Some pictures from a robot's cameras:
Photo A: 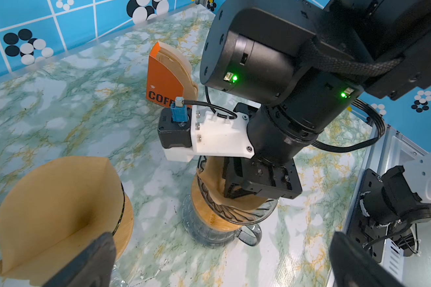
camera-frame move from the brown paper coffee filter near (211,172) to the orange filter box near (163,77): 10.7 centimetres to the left, 13.8 centimetres up and 18.9 centimetres forward
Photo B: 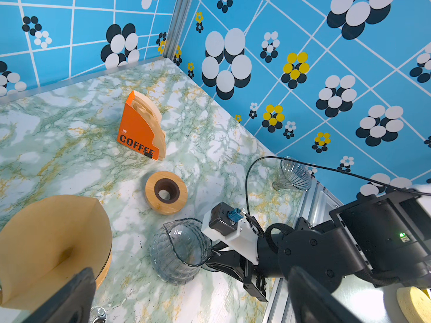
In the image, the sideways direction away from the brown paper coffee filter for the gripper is right.
